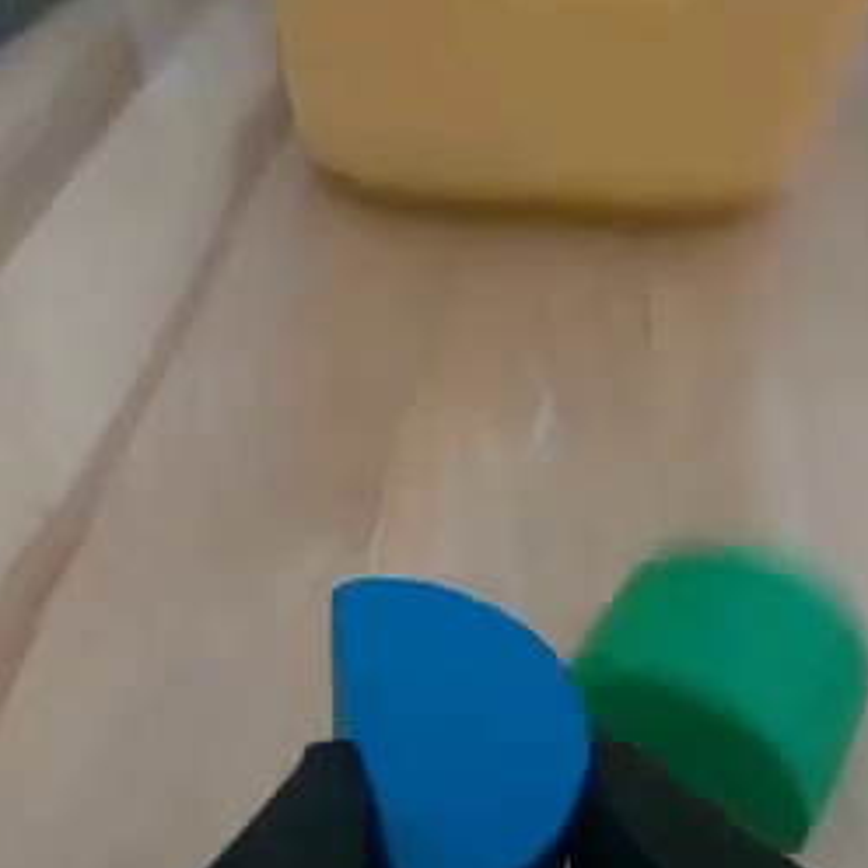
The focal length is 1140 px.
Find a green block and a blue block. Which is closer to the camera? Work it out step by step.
Green block: at (726, 656), depth ~ 14.0 cm
Blue block: at (453, 694), depth ~ 10.4 cm
Depths: 10.4 < 14.0
Closer to the camera: blue block
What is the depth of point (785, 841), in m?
0.141
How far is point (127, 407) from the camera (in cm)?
21.2
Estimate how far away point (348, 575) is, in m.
0.179
